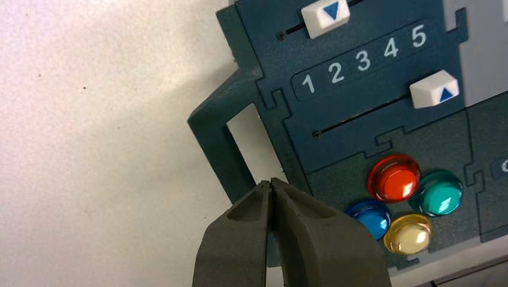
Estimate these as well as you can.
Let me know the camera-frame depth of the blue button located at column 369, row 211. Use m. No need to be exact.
Approximately 0.16 m.
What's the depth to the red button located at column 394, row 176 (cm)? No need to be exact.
Approximately 15 cm.
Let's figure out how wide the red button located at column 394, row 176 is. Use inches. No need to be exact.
Approximately 1 in.
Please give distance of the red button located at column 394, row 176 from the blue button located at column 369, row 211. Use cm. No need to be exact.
Approximately 3 cm.
